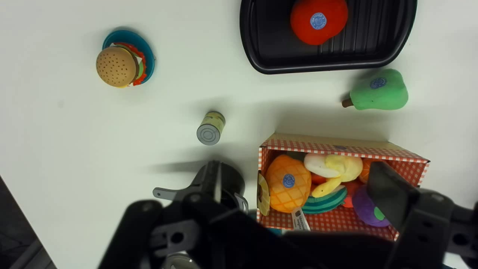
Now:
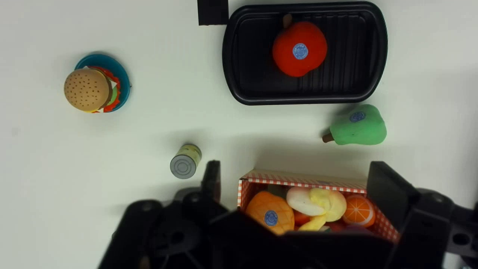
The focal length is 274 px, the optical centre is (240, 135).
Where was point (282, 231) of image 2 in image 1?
[298, 194]
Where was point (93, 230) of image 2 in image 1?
[136, 185]
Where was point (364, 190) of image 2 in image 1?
[379, 156]
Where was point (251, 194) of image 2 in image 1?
[271, 157]
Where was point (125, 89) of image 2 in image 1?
[150, 62]
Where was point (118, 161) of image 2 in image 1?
[151, 128]
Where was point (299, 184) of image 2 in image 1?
[315, 151]
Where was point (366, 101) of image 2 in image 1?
[390, 65]
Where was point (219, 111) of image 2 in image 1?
[240, 80]
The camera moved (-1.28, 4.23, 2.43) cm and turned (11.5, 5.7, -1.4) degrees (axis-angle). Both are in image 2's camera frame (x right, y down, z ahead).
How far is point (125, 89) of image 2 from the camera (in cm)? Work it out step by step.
Same point in image 1: (150, 62)
Lens distortion: small
Without the rotation = (150, 62) rotated by (-11.5, -5.7, 1.4) degrees = (123, 115)
Shift in y = 115 - 89 = 26 px
Pixels from centre = 115 - 135 = -20 px
Depth = (focal length · move down - pixels from centre · move ahead) / shift = (274 · 4.23 - (-20) · 2.43) / 26 = (1159.02 - (-48.6)) / 26 = 1207.62 / 26 = 46.4 cm
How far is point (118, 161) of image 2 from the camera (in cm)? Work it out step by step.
Same point in image 1: (151, 128)
Lens distortion: small
Without the rotation = (151, 128) rotated by (-11.5, -5.7, 1.4) degrees = (118, 182)
Shift in y = 182 - 161 = 21 px
Pixels from centre = 182 - 135 = 47 px
Depth = (focal length · move down - pixels from centre · move ahead) / shift = (274 · 4.23 - 47 · 2.43) / 21 = (1159.02 - 114.21) / 21 = 1044.81 / 21 = 49.8 cm
